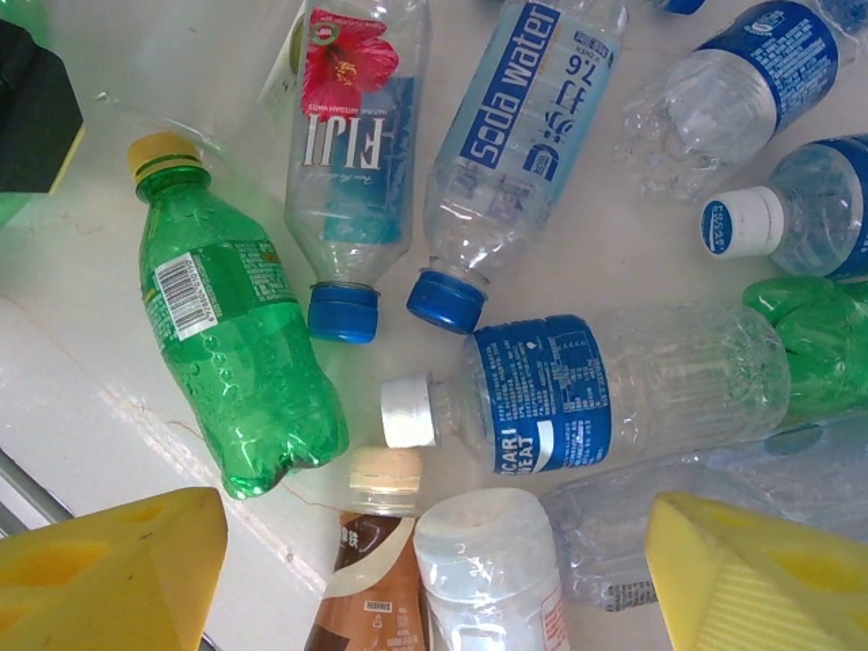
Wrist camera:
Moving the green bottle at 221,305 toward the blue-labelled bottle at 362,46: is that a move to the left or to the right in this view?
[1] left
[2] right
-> [2]
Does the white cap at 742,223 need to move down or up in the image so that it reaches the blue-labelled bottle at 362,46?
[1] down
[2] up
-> [2]
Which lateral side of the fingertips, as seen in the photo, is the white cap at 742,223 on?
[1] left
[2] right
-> [2]
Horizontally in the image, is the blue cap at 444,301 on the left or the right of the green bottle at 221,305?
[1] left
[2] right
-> [2]
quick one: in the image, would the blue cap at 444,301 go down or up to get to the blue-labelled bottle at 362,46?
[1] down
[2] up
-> [2]
